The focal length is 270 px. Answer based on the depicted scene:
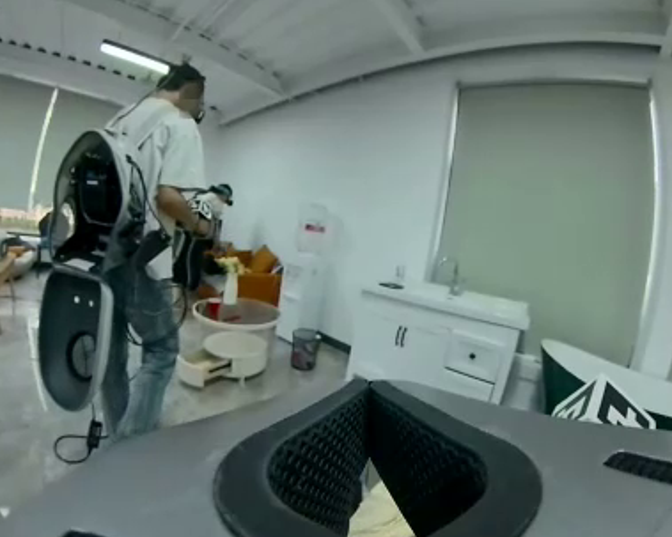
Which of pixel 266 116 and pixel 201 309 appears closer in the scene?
pixel 201 309

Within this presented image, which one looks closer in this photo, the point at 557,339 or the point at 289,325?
the point at 557,339

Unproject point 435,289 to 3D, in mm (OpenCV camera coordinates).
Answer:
(695, 156, 1805)

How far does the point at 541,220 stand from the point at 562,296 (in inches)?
21.38

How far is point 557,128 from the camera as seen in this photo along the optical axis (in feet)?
4.589

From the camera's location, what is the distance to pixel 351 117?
8.038 ft

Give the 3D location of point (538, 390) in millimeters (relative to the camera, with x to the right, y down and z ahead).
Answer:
(1284, 819, 1390)

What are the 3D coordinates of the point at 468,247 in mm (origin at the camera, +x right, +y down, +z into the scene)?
(990, -152, 1852)

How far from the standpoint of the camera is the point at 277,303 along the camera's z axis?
2.800m

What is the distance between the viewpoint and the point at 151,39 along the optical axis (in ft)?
6.421

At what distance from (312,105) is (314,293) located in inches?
84.95

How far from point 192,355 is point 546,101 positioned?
3.037 m

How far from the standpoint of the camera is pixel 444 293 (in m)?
1.717

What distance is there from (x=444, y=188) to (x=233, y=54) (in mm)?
2643

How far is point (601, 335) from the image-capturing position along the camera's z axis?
49.47 inches

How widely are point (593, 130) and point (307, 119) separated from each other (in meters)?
2.779

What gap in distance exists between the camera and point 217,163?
169.04 inches

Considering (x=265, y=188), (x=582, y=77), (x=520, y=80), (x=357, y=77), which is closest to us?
(x=582, y=77)

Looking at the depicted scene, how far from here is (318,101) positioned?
276.3cm

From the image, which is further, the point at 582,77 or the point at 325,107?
the point at 325,107

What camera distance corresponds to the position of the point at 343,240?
8.155ft

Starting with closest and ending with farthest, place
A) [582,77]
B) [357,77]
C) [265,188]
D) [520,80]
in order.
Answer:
[582,77] < [520,80] < [357,77] < [265,188]

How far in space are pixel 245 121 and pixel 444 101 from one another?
10.228 feet
